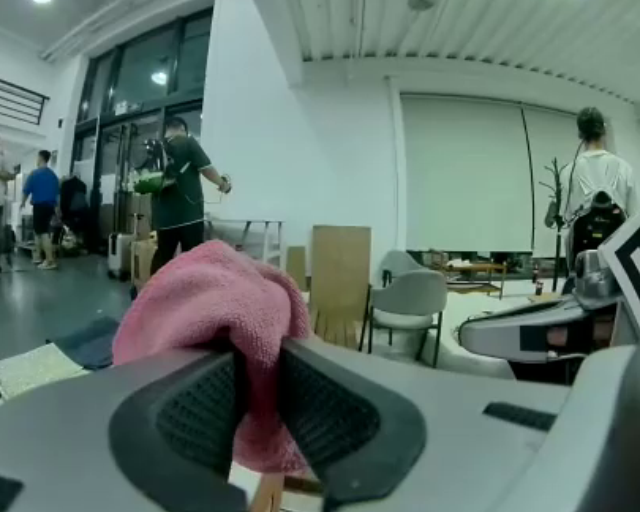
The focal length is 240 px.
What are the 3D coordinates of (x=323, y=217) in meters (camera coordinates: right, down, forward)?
(0.041, -0.426, 2.668)

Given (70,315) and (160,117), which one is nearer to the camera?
(70,315)

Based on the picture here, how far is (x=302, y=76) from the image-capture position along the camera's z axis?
2.440 m

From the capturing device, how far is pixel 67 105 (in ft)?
8.162

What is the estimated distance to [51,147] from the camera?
2.562m

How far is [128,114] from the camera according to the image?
2.788 m

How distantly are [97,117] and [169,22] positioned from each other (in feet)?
7.803

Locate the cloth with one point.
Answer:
(215,294)

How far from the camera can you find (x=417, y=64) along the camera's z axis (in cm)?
237.4

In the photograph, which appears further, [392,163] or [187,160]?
[392,163]

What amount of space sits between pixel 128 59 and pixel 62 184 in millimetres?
2869

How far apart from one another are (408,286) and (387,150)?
5.889 ft

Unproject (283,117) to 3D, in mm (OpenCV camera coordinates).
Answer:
(-374, -1638, 2548)

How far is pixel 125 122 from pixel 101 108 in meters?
0.831

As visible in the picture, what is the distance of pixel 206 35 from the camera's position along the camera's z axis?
2765 millimetres

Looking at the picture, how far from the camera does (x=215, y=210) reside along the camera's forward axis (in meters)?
2.650

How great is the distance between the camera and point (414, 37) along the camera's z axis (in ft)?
6.667
